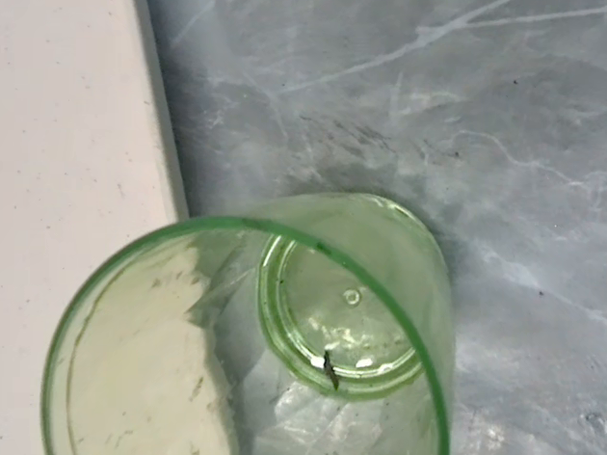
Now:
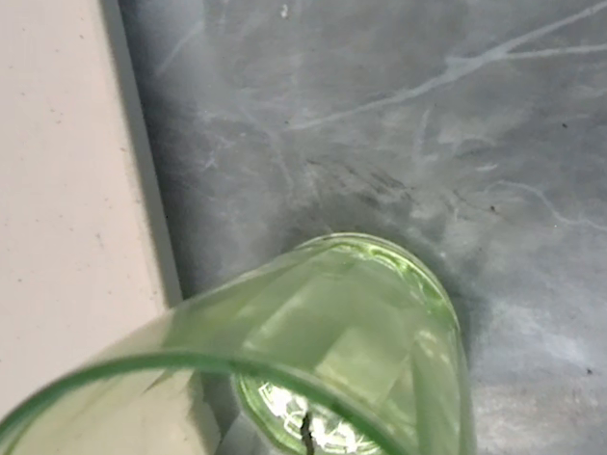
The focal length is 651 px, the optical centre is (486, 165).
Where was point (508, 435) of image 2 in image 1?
[473, 353]
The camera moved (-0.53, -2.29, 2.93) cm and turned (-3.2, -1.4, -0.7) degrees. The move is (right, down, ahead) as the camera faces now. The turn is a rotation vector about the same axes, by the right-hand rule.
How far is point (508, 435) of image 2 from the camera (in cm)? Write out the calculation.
In image 1: (473, 353)
Lens distortion: small, but non-square pixels can throw off triangulation
Depth: about 16.3 cm
